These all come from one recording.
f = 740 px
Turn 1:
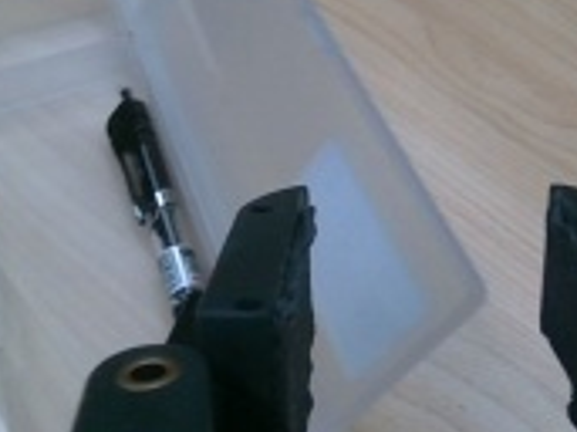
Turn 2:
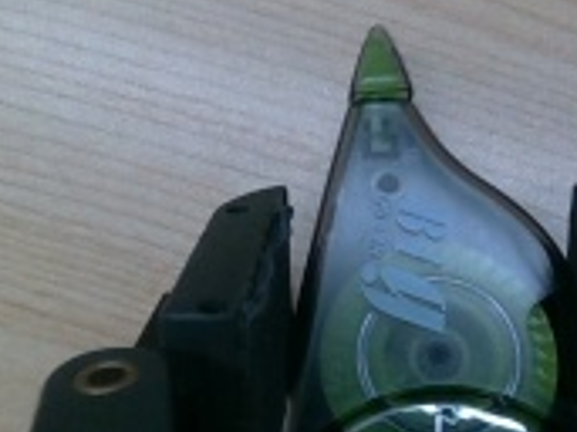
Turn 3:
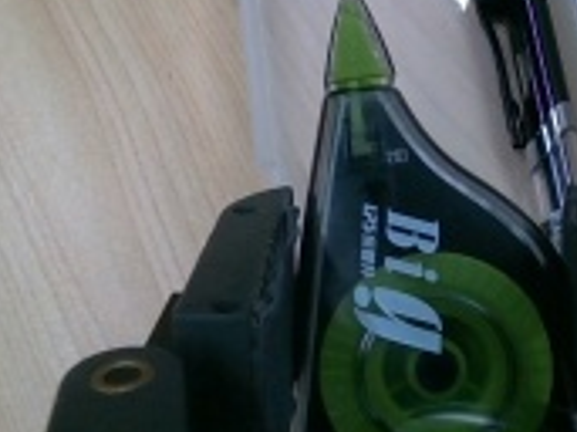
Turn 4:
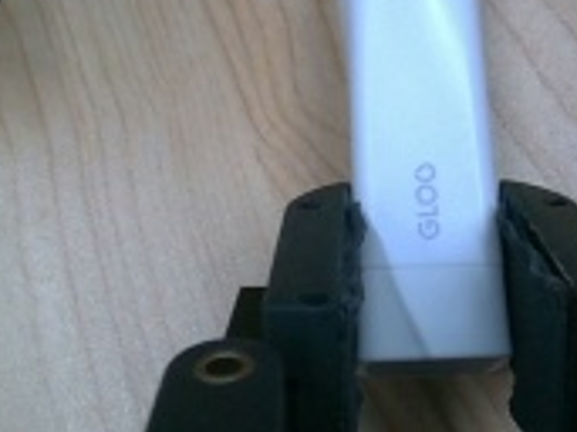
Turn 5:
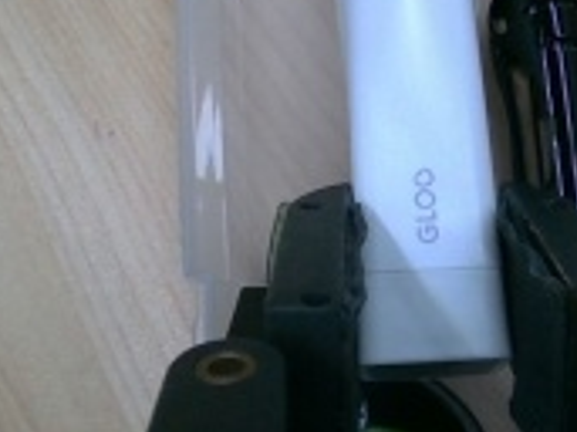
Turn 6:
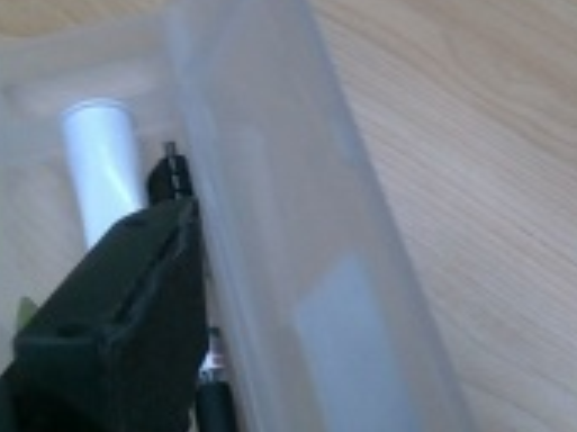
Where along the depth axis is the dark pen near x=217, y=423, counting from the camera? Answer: Approximately 8.7 inches
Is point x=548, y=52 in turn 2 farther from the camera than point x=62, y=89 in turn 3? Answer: No
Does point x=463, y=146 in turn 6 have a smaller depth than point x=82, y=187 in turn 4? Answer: No
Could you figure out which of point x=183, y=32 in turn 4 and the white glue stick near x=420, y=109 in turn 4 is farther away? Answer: Point x=183, y=32 in turn 4
